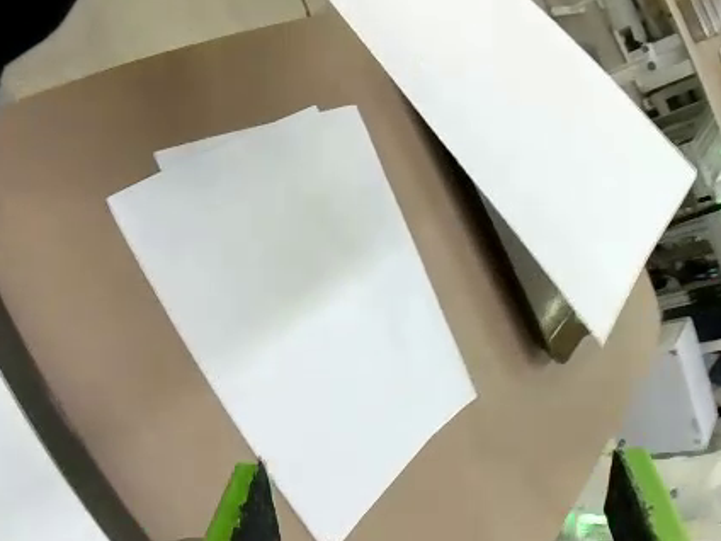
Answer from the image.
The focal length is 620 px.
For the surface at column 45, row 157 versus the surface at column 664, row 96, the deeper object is the surface at column 664, row 96.
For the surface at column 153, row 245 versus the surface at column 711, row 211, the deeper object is the surface at column 711, row 211.
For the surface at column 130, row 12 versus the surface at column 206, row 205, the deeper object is the surface at column 130, row 12.
